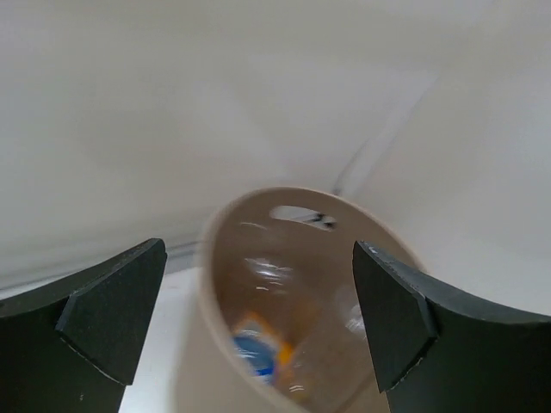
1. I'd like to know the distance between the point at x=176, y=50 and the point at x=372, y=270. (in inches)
Around 11 inches, point to point.
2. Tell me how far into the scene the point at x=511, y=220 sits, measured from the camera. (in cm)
Approximately 47 centimeters.
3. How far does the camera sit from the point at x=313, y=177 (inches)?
The point at x=313, y=177 sits about 24 inches away.
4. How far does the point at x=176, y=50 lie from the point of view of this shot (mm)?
Maybe 300 millimeters.
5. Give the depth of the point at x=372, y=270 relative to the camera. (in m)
About 0.12 meters.
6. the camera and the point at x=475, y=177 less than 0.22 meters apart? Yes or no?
no
